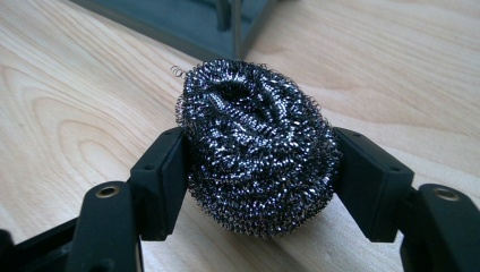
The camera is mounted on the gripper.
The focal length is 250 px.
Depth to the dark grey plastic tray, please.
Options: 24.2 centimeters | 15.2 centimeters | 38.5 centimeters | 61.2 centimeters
15.2 centimeters
